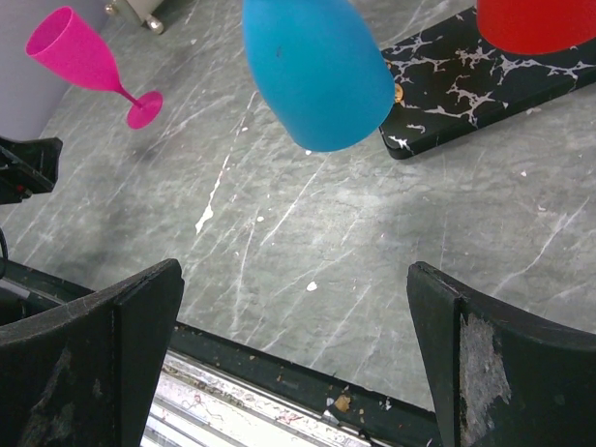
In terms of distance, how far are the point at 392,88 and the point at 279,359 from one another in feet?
0.858

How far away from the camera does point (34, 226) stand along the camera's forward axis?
640 mm

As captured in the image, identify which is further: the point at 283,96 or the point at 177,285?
the point at 283,96

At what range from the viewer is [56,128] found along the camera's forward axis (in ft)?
2.447

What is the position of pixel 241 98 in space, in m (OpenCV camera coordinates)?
(-0.080, -0.176, 0.535)

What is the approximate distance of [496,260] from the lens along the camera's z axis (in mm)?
309

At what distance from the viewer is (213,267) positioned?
0.438m

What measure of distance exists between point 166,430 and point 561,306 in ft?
1.226

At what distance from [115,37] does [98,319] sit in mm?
877

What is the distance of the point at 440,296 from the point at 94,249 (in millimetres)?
550

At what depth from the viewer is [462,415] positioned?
0.096 m

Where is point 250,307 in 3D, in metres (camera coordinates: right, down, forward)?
(-0.049, 0.087, 0.396)

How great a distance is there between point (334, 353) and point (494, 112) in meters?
0.265

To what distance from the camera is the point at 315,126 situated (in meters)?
0.244

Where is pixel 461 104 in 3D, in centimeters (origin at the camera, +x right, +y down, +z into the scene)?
(15.7, -11.4, 35.7)

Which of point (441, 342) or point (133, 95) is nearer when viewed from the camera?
point (441, 342)

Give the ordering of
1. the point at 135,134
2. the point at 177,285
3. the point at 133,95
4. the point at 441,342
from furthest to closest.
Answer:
the point at 133,95 > the point at 135,134 > the point at 177,285 > the point at 441,342

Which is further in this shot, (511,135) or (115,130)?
(115,130)

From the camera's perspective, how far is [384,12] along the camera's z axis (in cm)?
48.0

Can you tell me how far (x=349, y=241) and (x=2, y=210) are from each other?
0.685m

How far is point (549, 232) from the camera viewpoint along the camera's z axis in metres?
0.300

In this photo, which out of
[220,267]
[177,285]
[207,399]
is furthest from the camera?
[220,267]

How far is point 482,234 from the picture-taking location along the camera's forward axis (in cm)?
32.2
